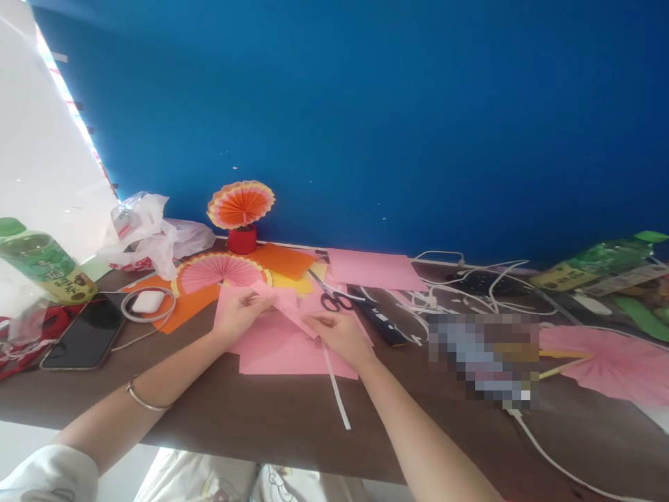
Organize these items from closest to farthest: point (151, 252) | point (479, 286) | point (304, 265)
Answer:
point (151, 252) < point (304, 265) < point (479, 286)

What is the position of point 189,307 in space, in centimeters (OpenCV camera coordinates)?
(-25.1, 13.6, 34.0)

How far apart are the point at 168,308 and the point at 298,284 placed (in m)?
0.261

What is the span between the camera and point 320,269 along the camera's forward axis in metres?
0.541

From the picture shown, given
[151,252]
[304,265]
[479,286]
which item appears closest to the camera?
[151,252]

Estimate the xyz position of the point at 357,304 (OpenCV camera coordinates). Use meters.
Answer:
(0.039, 0.141, 0.483)

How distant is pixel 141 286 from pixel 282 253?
0.325 m

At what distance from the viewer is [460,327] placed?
51.0 centimetres

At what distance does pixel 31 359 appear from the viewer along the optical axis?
187 mm

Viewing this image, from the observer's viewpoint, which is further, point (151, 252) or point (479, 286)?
point (479, 286)

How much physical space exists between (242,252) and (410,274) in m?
0.408

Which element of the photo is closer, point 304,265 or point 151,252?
point 151,252

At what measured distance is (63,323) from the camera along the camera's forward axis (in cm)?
23.6

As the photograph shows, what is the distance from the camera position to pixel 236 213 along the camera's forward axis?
39.8cm

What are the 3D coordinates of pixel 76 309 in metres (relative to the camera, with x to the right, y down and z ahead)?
(-0.418, 0.133, 0.255)

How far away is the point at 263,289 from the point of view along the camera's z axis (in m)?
0.347

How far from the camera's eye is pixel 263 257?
1.672ft

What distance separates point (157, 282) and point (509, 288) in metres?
0.788

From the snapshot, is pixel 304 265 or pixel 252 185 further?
pixel 304 265

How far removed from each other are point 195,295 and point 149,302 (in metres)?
0.080

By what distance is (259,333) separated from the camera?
35.0 cm

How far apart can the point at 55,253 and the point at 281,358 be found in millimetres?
391

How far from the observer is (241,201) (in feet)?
1.243
